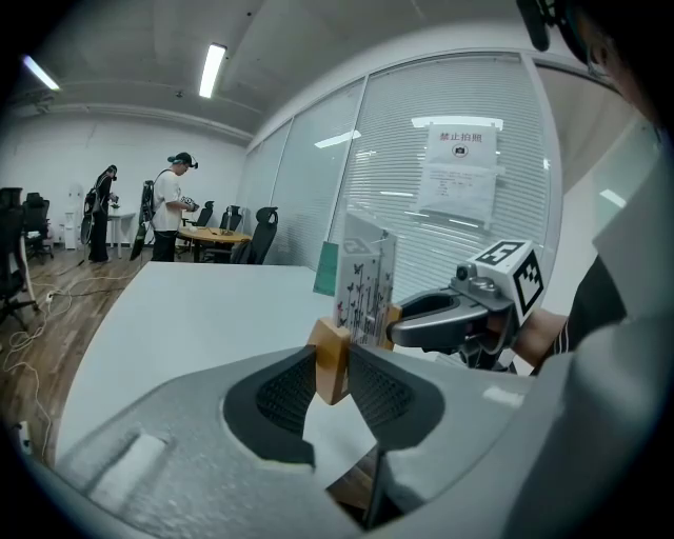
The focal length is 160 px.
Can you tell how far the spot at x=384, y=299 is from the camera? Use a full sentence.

The camera is separated from the spot at x=384, y=299 by 5 inches.

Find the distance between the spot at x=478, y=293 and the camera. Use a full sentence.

The depth of the spot at x=478, y=293 is 6 inches.

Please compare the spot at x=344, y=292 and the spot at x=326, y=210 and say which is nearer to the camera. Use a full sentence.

Looking at the spot at x=344, y=292 and the spot at x=326, y=210, the camera sits closer to the spot at x=344, y=292.

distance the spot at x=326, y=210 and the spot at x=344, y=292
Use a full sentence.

As the crow flies, the spot at x=326, y=210 to the spot at x=344, y=292 is 44 inches.

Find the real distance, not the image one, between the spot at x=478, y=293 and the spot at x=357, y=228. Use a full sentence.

Measured point to point, the spot at x=478, y=293 and the spot at x=357, y=228 are 6 inches apart.

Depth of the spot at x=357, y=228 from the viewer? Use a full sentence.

In this image, the depth of the spot at x=357, y=228 is roughly 4 inches.

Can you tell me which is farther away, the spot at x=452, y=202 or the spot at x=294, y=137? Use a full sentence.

Seen from the camera, of the spot at x=452, y=202 and the spot at x=294, y=137 the further one is the spot at x=294, y=137.

